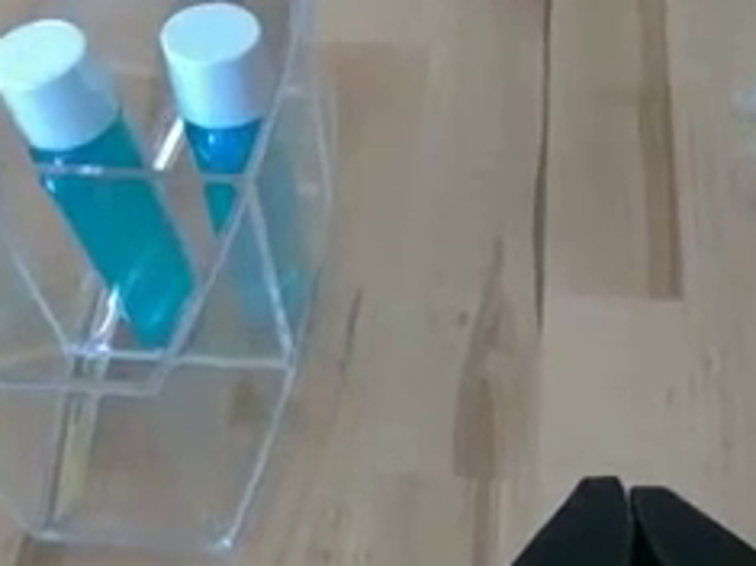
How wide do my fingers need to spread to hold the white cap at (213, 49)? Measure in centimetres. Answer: 2.1cm
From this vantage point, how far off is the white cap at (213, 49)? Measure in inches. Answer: 9.3in
